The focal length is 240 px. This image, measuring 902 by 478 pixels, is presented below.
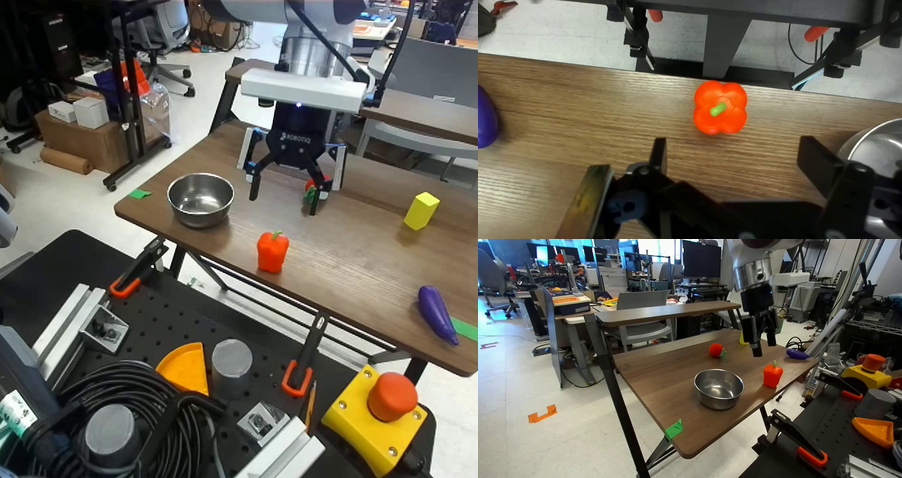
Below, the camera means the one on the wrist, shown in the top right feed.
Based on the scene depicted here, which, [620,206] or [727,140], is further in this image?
[727,140]

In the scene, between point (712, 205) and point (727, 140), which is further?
point (727, 140)

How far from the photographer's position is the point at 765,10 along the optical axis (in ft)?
0.85

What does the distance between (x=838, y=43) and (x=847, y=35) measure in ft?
0.05

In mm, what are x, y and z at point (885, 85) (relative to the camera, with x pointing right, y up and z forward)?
(742, 133, 927)

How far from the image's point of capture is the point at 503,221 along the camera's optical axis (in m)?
0.27

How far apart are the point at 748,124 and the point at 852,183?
164mm

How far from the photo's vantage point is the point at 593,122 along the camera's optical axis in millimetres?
266

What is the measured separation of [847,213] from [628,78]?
0.770 feet

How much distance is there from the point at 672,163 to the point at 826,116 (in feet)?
0.56

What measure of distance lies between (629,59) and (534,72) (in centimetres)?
73.0

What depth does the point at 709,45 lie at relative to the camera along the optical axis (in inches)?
22.33

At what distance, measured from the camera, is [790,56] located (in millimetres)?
939

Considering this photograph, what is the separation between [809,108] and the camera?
0.26 m

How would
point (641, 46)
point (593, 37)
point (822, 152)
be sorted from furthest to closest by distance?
point (593, 37) > point (641, 46) > point (822, 152)

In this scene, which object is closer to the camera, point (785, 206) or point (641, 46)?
point (785, 206)

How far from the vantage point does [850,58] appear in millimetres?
284

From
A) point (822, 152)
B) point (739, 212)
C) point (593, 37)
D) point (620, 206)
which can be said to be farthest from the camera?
point (593, 37)

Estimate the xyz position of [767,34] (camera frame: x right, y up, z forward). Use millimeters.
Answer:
(301, 338, 951)

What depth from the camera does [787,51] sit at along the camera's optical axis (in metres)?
0.94

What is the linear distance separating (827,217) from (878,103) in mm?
242

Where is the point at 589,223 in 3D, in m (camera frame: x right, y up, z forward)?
(-0.034, -0.035, 0.082)

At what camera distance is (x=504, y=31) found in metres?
1.00
